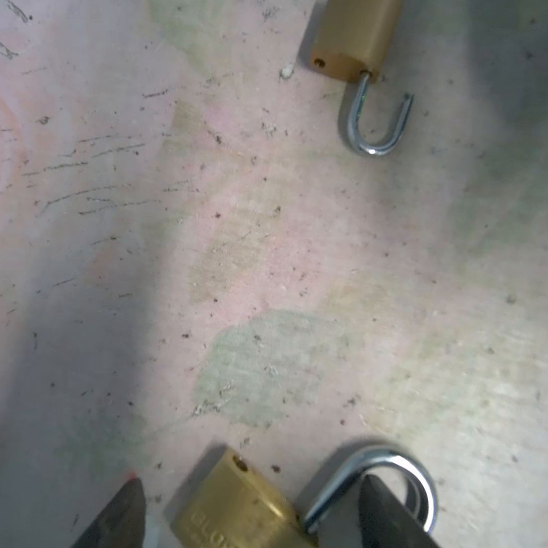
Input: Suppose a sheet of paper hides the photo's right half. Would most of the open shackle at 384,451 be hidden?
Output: yes
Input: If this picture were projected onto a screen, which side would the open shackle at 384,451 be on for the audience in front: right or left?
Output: right
